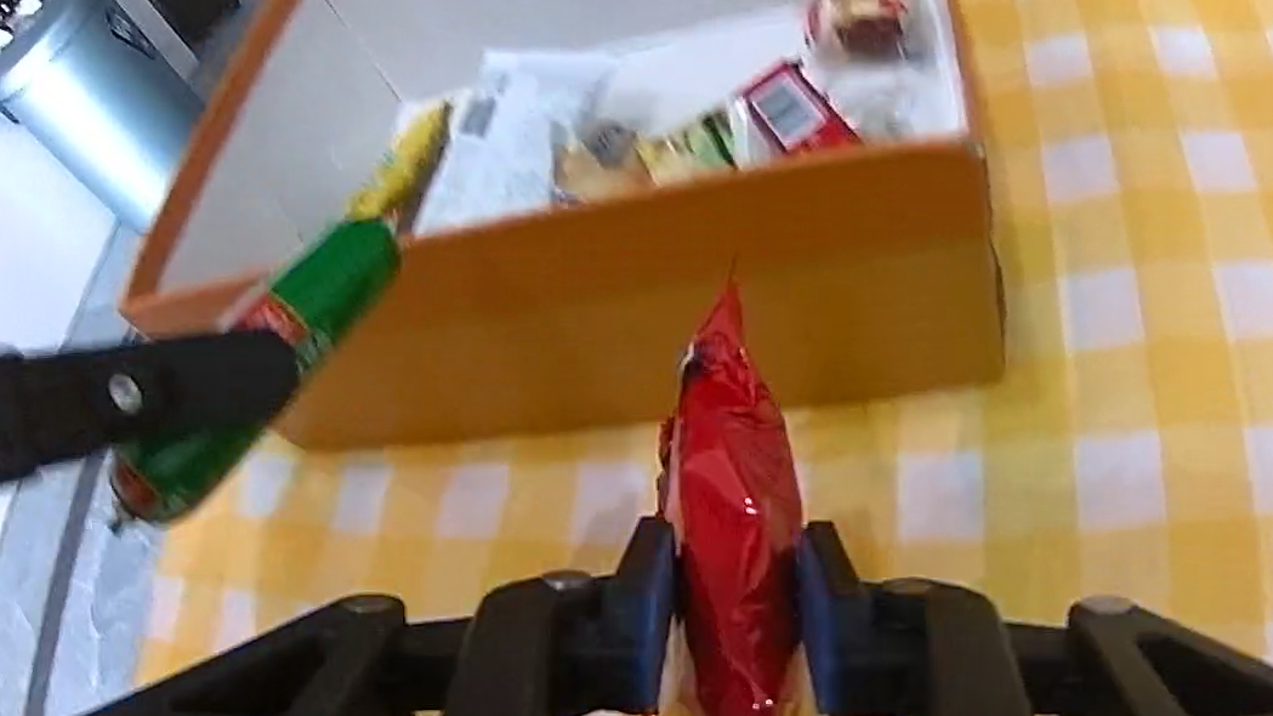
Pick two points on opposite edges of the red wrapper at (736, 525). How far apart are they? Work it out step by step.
Real span ≈ 1.8 cm
Opposite edges: (671, 522), (799, 529)
Apparent span = √((799 − 671)² + (529 − 522)²) = 128 px
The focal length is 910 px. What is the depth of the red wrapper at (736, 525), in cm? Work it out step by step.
Distance = focal length × real span / apparent span = 910 × 1.8 / 128 = 12.8 cm
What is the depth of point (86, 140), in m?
1.098
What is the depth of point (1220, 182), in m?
0.298
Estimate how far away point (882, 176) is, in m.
0.206
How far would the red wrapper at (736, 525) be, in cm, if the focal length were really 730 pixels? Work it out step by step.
Distance = focal length × real span / apparent span = 730 × 1.8 / 128 = 10.3 cm
